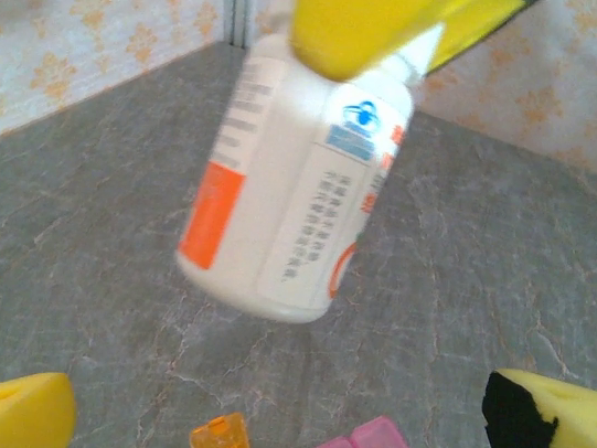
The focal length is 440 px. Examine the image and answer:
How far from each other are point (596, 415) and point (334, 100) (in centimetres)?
7.2

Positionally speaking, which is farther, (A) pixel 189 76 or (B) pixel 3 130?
(A) pixel 189 76

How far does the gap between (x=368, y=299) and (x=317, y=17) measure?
0.292 m

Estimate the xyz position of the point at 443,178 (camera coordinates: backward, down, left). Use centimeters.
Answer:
(-50.7, -5.2, -16.4)

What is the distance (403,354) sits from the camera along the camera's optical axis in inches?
12.65

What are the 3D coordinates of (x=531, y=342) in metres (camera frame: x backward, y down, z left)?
(-0.348, 0.093, -0.183)

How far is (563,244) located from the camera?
0.448 m

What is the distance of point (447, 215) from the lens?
0.455 m

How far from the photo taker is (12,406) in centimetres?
7.1

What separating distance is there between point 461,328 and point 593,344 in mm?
108

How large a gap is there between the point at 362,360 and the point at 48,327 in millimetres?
223

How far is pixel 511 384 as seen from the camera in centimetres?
7.9

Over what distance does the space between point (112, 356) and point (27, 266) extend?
0.112 m

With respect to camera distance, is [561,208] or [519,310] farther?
[561,208]

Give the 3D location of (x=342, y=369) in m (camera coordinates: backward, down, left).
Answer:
(-0.304, 0.102, -0.031)

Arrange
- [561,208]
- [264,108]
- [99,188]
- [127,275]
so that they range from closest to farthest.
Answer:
[264,108] → [127,275] → [99,188] → [561,208]

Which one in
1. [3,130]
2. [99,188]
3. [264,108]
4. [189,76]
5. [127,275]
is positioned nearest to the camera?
[264,108]

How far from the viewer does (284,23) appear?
0.099m

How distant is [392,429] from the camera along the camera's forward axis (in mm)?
255

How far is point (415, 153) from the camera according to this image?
53.8cm

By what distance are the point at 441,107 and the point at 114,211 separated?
0.503 meters

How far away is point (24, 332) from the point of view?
0.284m

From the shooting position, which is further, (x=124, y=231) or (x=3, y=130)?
(x=3, y=130)
